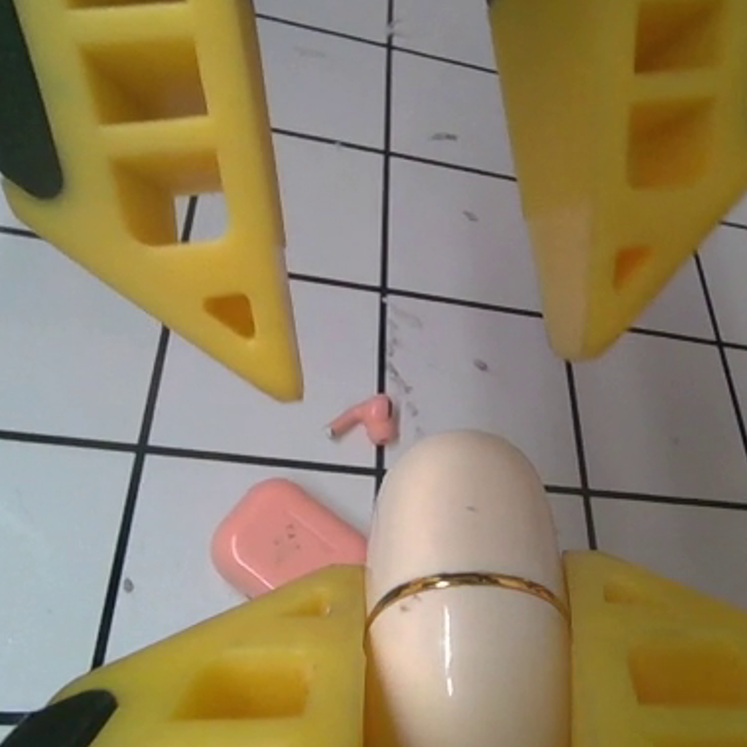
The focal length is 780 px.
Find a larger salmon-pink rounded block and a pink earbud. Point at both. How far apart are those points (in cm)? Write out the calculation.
Larger salmon-pink rounded block: pixel (280, 535), depth ≈ 29.9 cm
Pink earbud: pixel (373, 412), depth ≈ 34.8 cm
Difference in the image plane ≈ 5.2 cm
Depth difference = 34.8 − 29.9 = 4.9 cm
Total distance = √(difference in the image plane² + depth difference²) = √(5.2² + 4.9²) = 7.1 cm
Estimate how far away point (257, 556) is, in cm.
29.4
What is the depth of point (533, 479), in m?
0.091
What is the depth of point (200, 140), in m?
0.079
